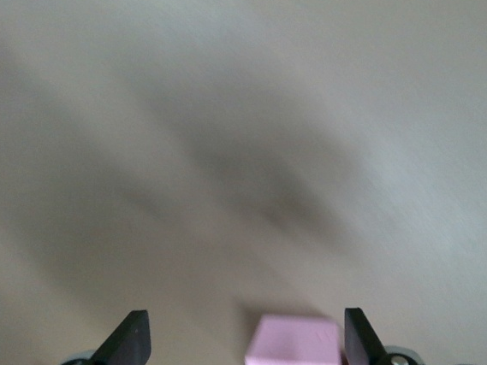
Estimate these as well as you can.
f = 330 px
In the direction the fingers point, how far is the pink foam cube ahead of the jaws? Answer in a sentence.
=> Along the tool axis, the pink foam cube sits beyond the tool tip by 1.7 inches.
quick check: the pink foam cube left or right of the tool tip
Answer in a sentence.
=> Compared with the jaws, the pink foam cube is off to the right.
